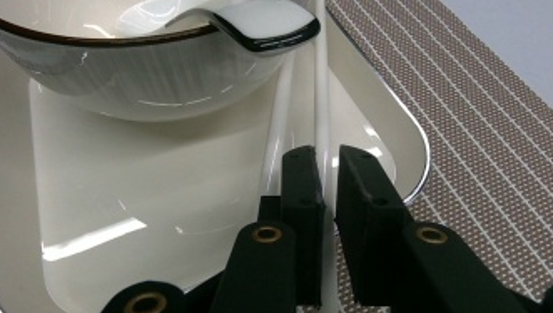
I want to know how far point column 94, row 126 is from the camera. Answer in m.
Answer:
0.158 m
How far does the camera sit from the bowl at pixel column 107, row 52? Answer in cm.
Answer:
9.3 cm
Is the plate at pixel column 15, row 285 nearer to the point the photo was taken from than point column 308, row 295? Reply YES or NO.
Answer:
NO
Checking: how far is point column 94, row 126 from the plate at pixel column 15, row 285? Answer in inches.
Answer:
2.7 in
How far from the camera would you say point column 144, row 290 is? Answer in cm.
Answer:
5.9 cm
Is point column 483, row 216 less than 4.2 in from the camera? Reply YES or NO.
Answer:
NO
